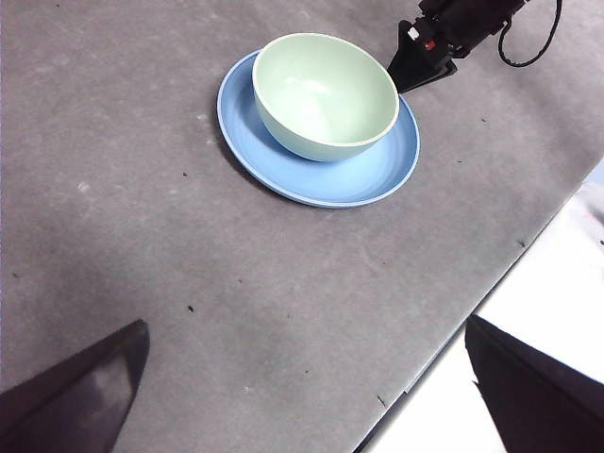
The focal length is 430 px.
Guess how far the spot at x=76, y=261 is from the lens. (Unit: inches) Estimated at 12.6 in.
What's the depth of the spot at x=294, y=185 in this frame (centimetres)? 39.2 cm.
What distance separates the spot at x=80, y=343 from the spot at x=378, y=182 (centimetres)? approx 28.0 cm
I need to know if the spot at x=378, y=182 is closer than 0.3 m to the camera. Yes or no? no
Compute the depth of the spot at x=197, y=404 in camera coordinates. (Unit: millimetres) 293 mm from the camera.
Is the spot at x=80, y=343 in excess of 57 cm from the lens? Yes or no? no
